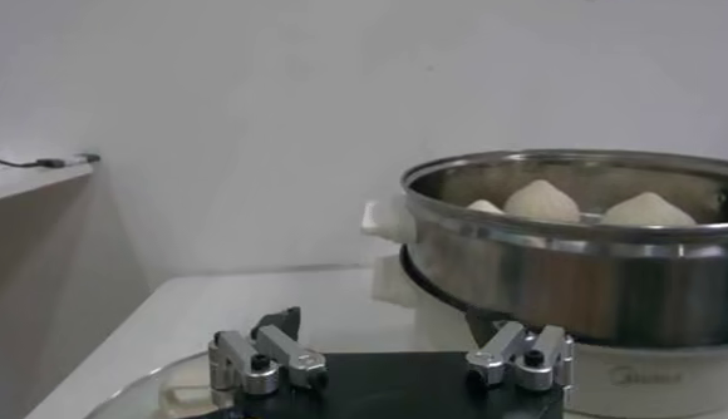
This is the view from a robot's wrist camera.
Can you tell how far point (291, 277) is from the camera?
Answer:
69.1cm.
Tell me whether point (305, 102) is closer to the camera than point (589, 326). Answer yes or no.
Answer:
No.
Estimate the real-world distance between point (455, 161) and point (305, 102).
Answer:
30.1cm.
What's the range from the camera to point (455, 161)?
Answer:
44.9cm.
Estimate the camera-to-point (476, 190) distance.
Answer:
45.9cm.
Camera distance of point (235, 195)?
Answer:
68.7cm.
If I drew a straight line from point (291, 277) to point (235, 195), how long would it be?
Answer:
16.7cm.
